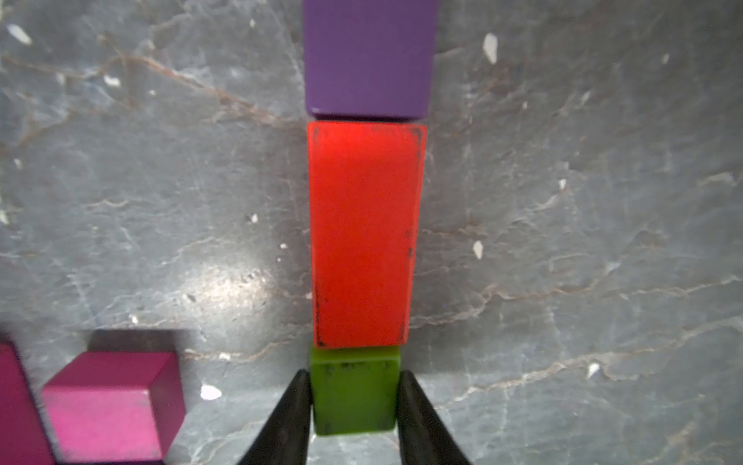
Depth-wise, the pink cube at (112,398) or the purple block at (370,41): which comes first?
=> The purple block.
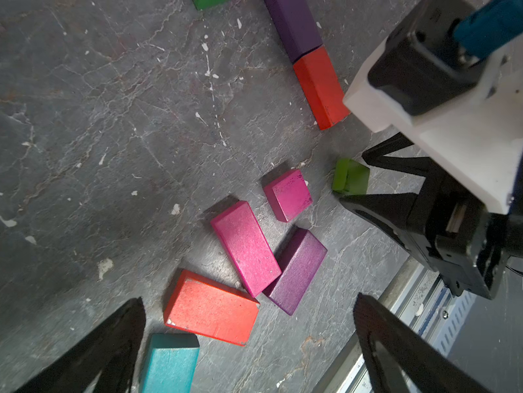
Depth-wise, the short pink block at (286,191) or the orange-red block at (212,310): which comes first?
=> The orange-red block.
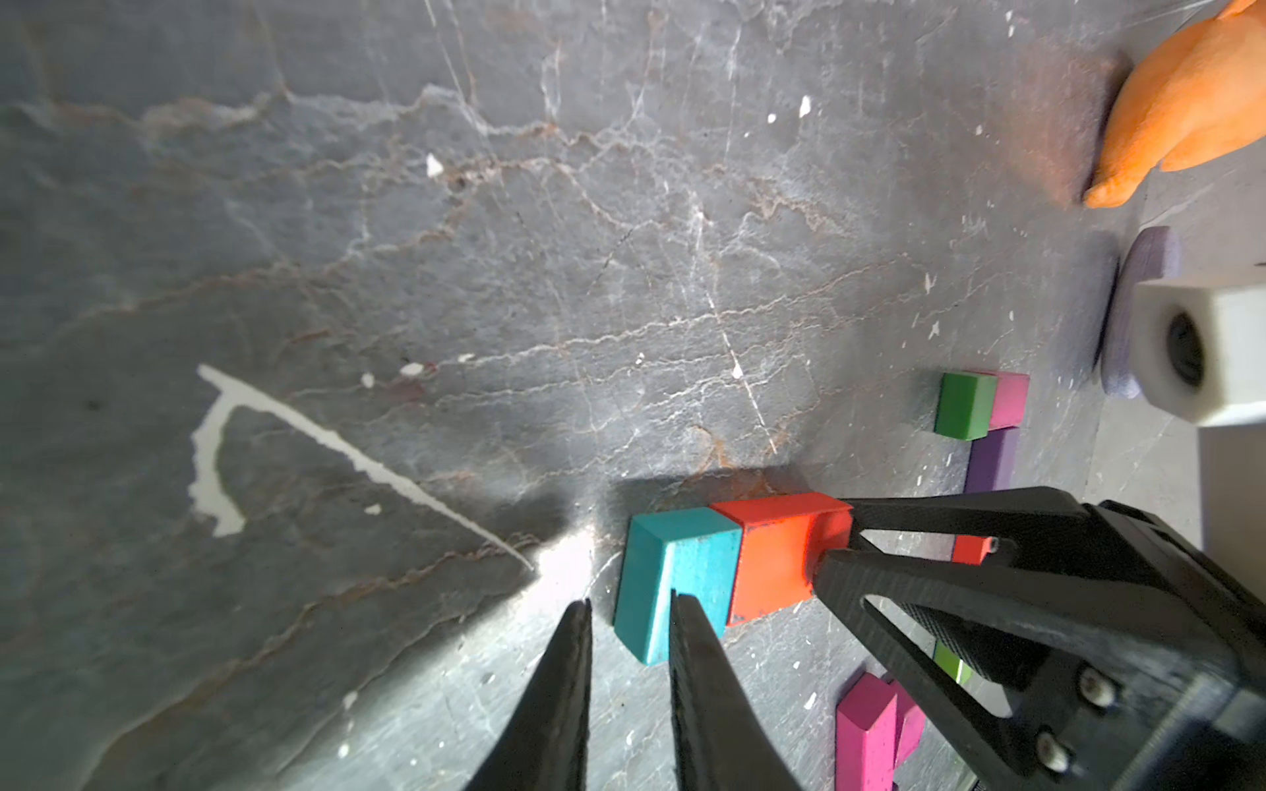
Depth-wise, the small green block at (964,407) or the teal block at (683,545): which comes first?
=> The teal block.
